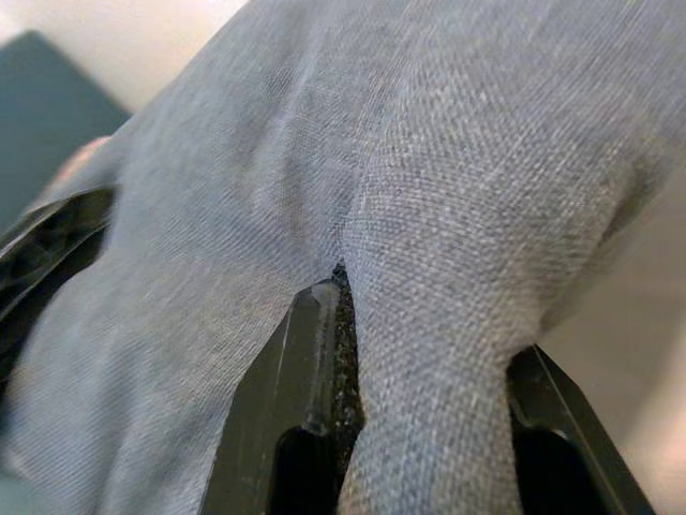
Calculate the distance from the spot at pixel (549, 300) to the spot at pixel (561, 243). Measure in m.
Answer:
0.009 metres
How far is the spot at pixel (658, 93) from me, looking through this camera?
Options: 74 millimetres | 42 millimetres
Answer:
74 millimetres
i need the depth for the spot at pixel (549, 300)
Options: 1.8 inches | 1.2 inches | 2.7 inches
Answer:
2.7 inches
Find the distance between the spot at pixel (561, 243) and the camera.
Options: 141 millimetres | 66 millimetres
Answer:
66 millimetres
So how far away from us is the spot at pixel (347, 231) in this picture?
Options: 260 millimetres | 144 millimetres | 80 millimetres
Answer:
80 millimetres
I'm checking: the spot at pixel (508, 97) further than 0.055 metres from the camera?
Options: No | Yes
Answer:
Yes
